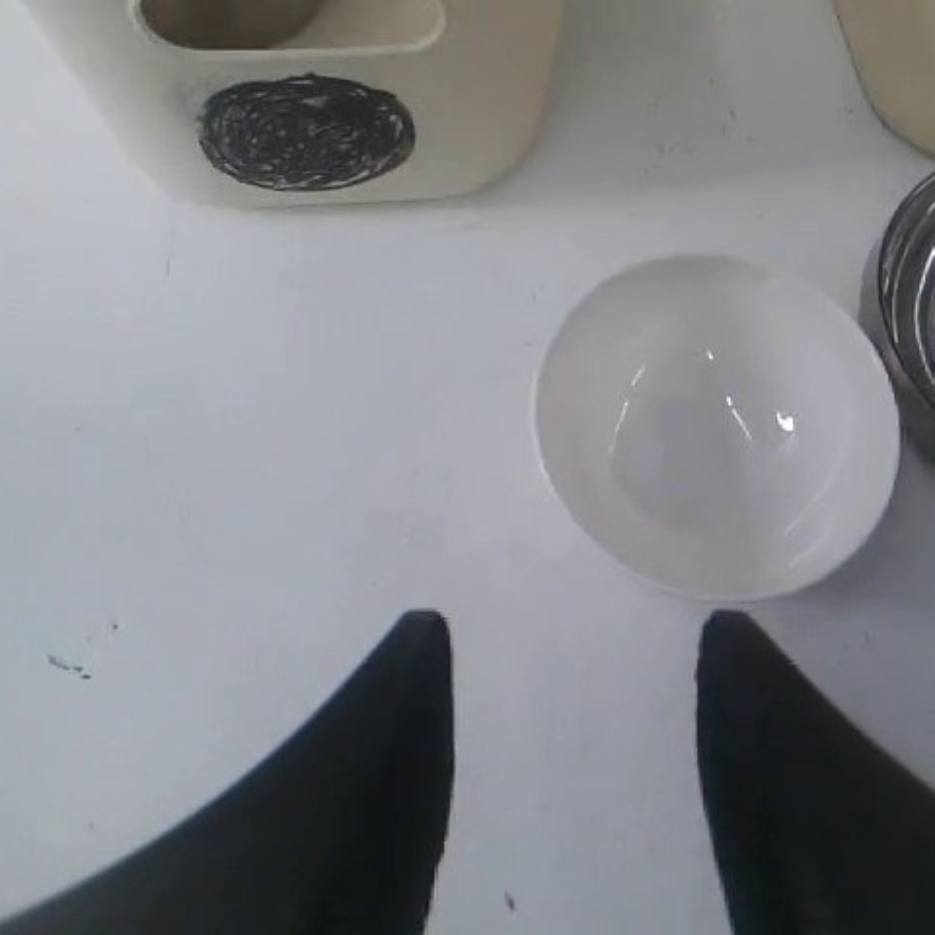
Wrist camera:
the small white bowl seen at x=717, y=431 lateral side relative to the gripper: right
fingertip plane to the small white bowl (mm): 217
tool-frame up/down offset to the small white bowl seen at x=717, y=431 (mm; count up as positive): -50
